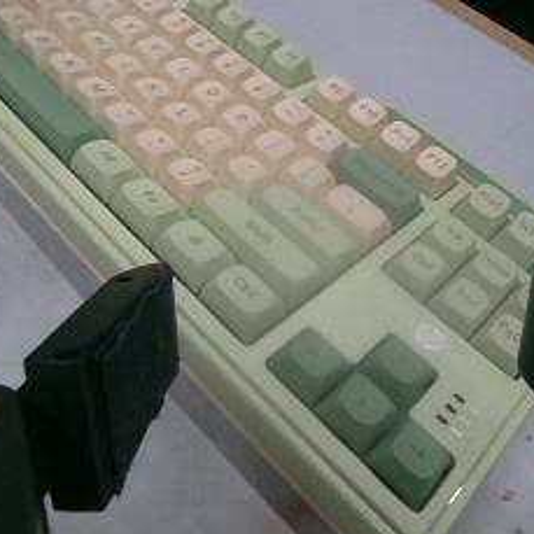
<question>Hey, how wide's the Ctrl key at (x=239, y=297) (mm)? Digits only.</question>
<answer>21</answer>
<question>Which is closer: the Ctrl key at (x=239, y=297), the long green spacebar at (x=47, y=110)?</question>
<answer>Ctrl key</answer>
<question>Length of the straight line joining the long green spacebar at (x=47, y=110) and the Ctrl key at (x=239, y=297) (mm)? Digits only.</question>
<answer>104</answer>
